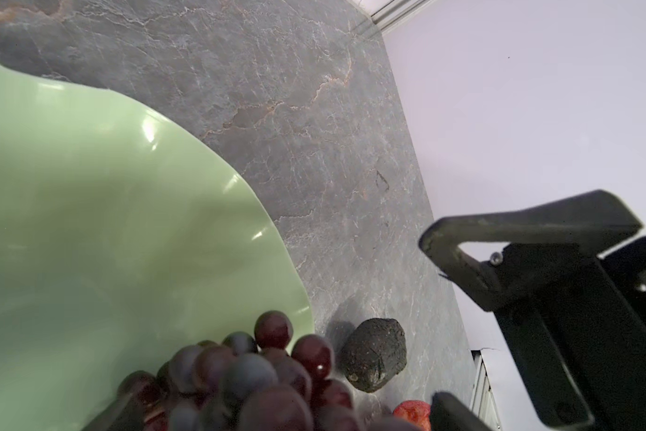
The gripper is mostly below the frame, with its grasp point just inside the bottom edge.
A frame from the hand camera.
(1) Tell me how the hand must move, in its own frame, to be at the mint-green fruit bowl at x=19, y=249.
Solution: left: 10.1 cm / up: 2.7 cm / forward: 4.9 cm
